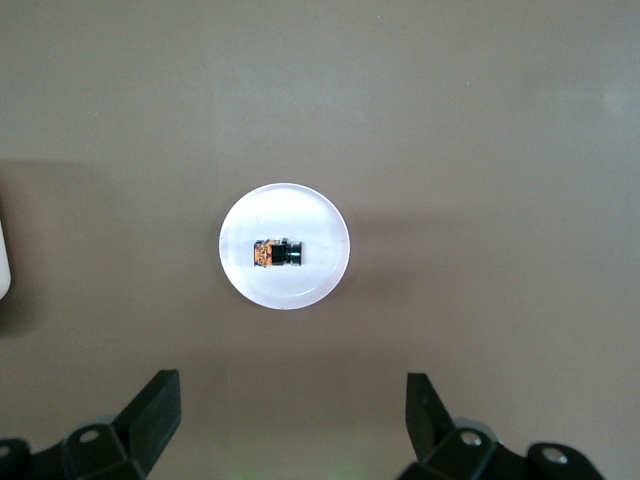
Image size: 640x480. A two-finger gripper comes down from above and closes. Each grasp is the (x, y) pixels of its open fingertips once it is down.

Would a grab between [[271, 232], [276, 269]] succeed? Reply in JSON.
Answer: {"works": true}

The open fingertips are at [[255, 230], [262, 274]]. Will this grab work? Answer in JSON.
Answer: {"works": true}

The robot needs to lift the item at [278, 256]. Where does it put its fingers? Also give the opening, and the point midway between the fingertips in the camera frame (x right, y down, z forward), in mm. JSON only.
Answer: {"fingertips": [[277, 232], [279, 268]], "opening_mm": 53, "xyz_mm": [-64, 13, 562]}

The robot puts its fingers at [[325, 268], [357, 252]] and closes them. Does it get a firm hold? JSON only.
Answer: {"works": false, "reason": "slips"}

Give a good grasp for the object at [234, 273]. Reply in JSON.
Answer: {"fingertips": [[215, 230], [240, 236]]}

